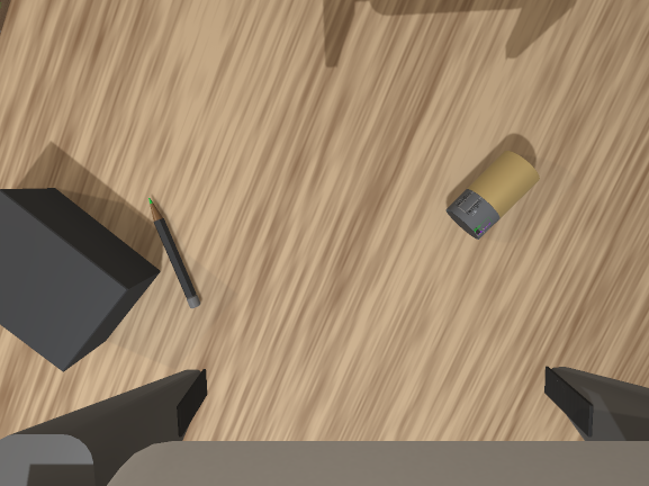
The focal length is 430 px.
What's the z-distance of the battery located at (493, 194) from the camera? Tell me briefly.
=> The battery located at (493, 194) sits 30.7 centimeters from the camera.
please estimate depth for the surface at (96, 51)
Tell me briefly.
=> The surface at (96, 51) has a depth from the camera of 32.3 centimeters.
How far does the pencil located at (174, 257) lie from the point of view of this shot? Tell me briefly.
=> The camera is separated from the pencil located at (174, 257) by 33.7 centimeters.
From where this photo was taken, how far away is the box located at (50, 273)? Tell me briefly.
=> The box located at (50, 273) has a depth from the camera of 28.6 centimeters.
